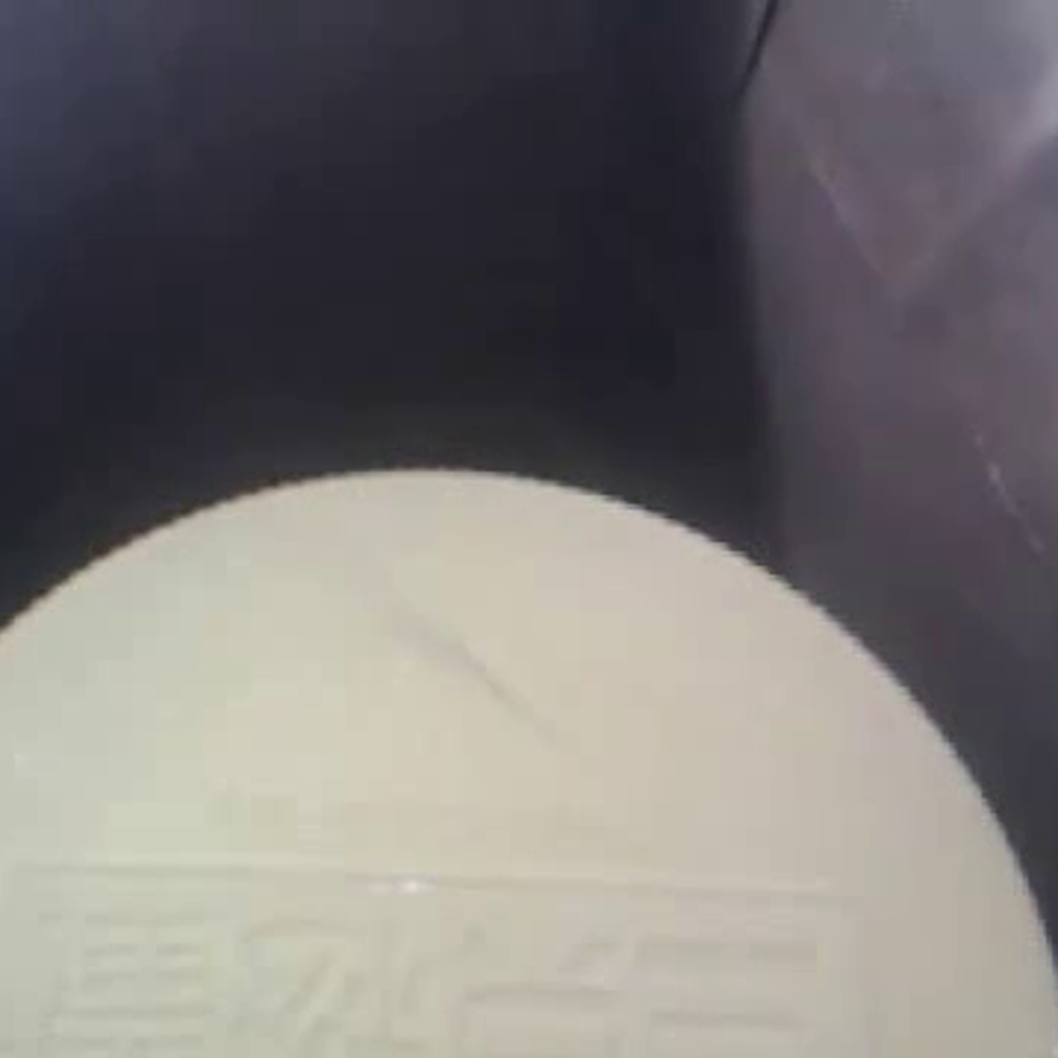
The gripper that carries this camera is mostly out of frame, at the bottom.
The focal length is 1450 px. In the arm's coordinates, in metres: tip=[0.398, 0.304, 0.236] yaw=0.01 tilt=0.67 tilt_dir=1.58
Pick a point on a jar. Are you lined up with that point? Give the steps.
Jar: pixel (425, 974)
Where the gripper would land, going straight down: (428, 1028)
Error right in the image ≈ -0.001 m
Error up in the image ≈ 0.001 m
Image right, in the arm's axes = (cos(yaw), sin(yaw)) = (cos(0.01), sin(0.01)) = (1.000, 0.010)
Image up, in the arm's axes = (-sin(yaw), cos(yaw)) = (-0.010, 1.000)
Move = error right × image right + error up × image up = -0.001 × (1.000, 0.010) + 0.001 × (-0.010, 1.000) = (-0.001, 0.001) m
New position = tip + move = (0.398, 0.304) + (-0.001, 0.001) = (0.397, 0.305) m
Distance to move = √((-0.001)² + 0.001²) = 0.001 m
Lined up (within 0.02 m)? 0.001 < 0.02, so yes
